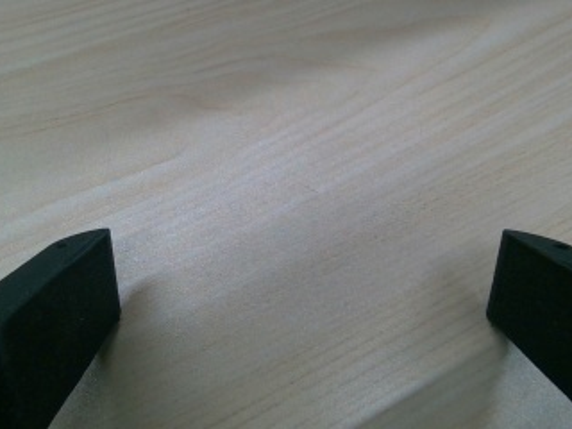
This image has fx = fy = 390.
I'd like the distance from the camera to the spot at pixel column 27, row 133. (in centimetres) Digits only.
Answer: 14.7
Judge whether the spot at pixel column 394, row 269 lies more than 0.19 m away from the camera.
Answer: No
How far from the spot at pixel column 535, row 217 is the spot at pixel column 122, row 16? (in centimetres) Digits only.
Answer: 19.7
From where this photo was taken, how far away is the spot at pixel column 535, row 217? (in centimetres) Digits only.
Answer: 14.1
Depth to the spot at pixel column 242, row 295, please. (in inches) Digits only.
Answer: 4.8
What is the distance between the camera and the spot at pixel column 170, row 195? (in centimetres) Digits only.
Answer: 13.7
